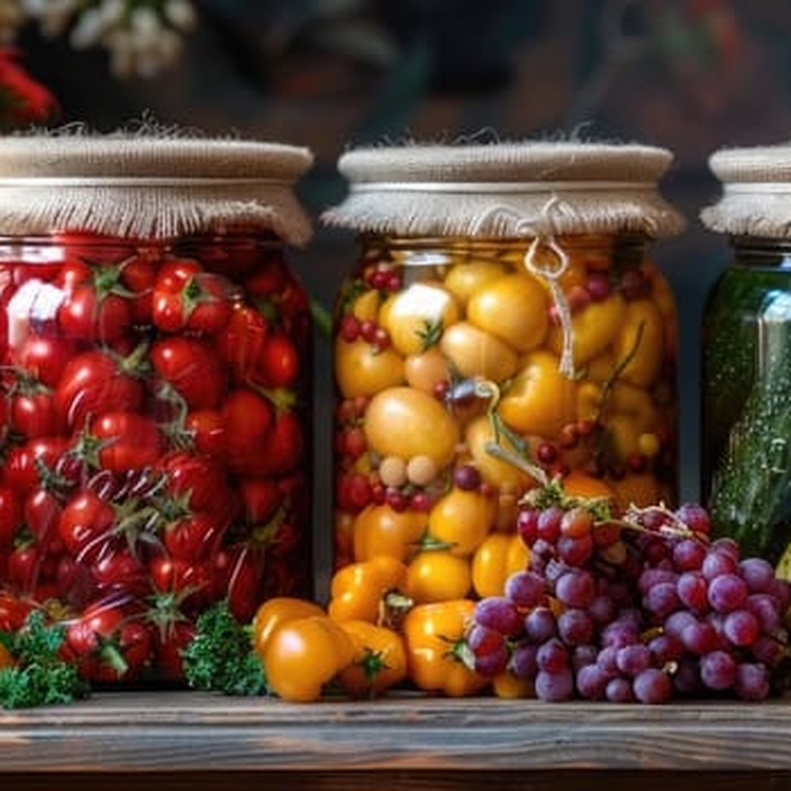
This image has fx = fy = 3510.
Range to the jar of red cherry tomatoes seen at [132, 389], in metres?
1.183 metres.
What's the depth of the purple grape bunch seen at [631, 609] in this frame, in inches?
45.6 inches.
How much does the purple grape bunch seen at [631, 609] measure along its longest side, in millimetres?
100 millimetres.
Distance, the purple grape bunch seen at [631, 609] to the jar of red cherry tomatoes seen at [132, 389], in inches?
7.2 inches.
